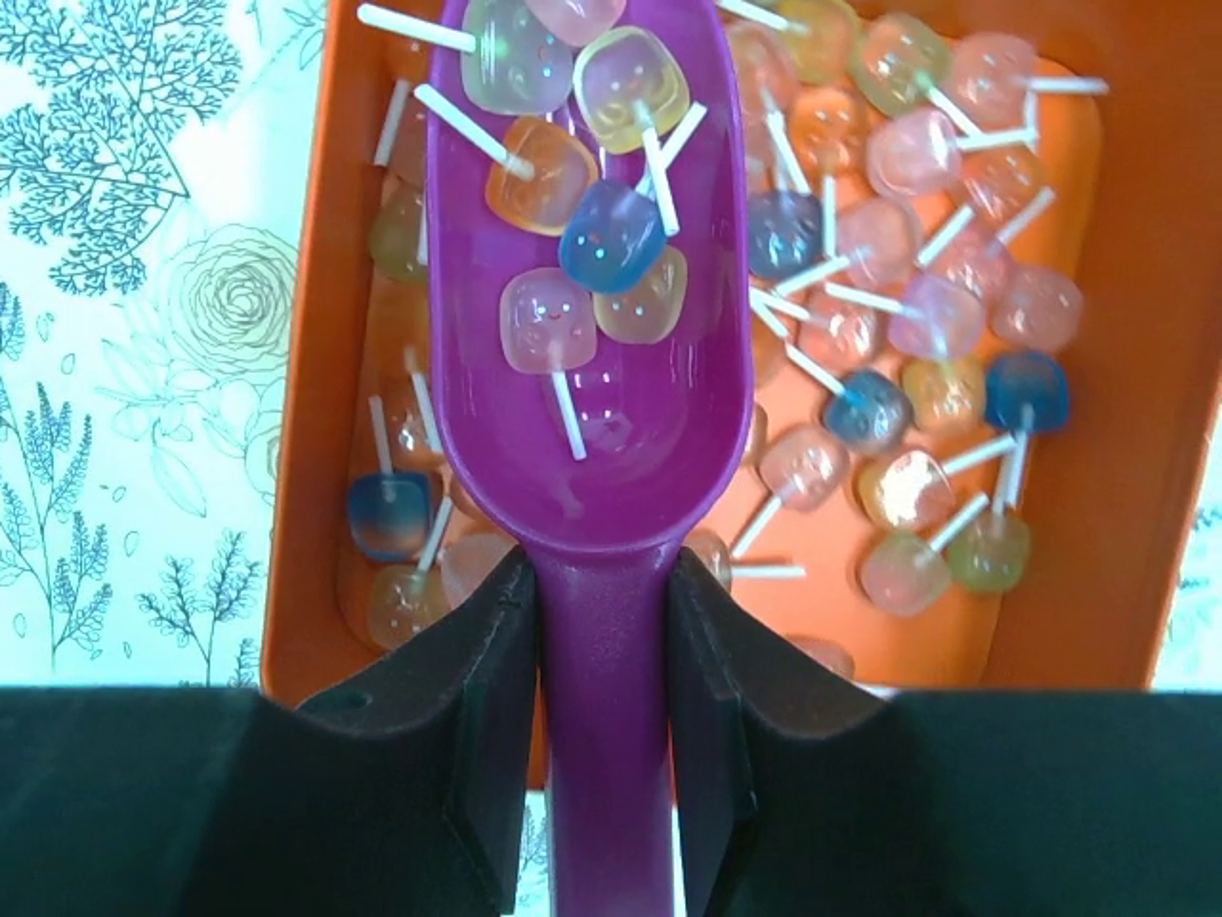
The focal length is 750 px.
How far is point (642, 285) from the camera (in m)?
0.153
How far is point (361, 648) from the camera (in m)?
0.197
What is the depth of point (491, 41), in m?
0.137
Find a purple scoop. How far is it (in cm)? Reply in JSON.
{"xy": [604, 520], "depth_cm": 13.2}
